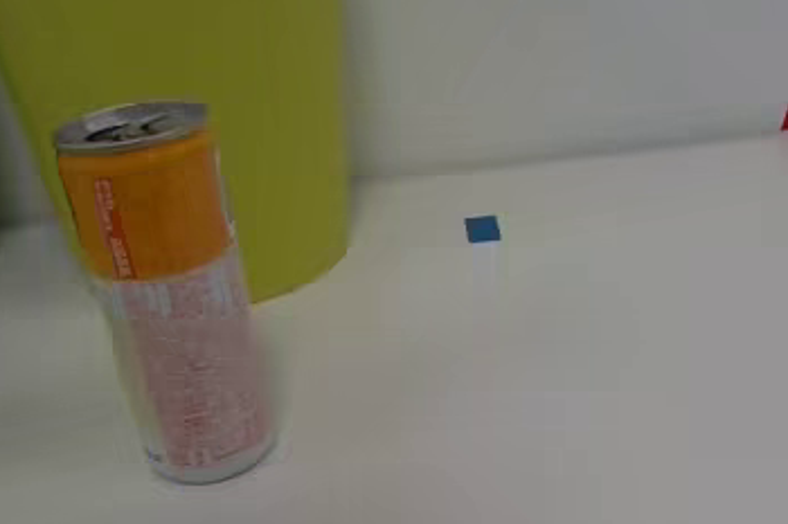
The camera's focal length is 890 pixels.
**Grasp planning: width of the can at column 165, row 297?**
Around 49 mm across.

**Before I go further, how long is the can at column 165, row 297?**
About 139 mm.

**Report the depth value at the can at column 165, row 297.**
Maybe 294 mm.

